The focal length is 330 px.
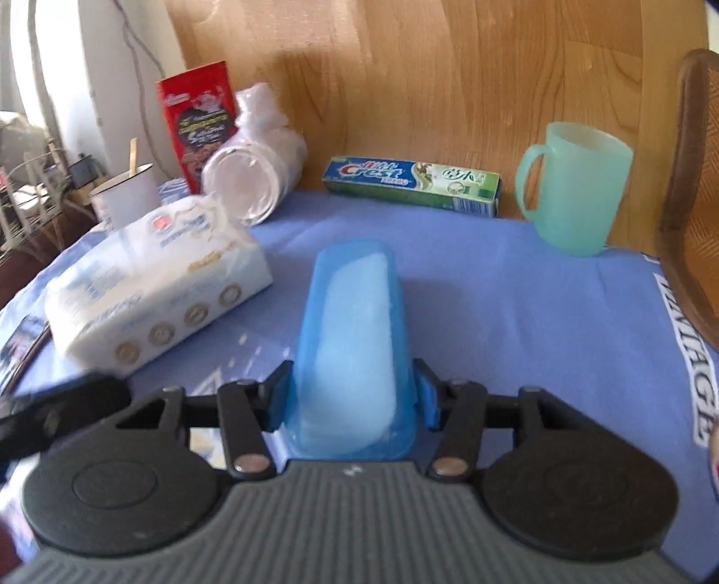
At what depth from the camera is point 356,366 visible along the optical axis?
124mm

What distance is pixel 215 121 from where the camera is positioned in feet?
1.16

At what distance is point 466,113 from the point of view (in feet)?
1.05

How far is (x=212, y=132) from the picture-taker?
0.36 metres

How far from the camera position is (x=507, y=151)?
32.1cm

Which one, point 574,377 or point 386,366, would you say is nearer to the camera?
point 386,366

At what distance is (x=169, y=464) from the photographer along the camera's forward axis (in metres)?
0.05

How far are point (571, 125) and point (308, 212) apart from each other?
0.28 metres

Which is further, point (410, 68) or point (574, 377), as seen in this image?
point (410, 68)

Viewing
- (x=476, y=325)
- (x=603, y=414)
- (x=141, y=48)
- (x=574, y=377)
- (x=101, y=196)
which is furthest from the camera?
(x=141, y=48)

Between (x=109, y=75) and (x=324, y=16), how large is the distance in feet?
1.56

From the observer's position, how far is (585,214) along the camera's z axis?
22.4 cm

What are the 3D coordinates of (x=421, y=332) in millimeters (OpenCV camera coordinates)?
(42, 27, 189)

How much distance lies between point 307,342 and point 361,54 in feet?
1.20

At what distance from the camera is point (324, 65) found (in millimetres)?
368

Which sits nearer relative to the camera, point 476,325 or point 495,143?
point 476,325

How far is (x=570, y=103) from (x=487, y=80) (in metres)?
0.09

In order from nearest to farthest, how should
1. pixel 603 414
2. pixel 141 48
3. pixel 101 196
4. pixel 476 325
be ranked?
pixel 603 414 → pixel 476 325 → pixel 101 196 → pixel 141 48

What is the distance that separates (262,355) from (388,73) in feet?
1.12

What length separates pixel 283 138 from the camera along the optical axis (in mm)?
349

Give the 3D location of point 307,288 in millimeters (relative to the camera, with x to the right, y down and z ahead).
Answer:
(-30, 2, 238)

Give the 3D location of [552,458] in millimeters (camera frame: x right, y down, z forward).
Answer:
(40, 34, 51)

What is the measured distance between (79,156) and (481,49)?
74.1 centimetres
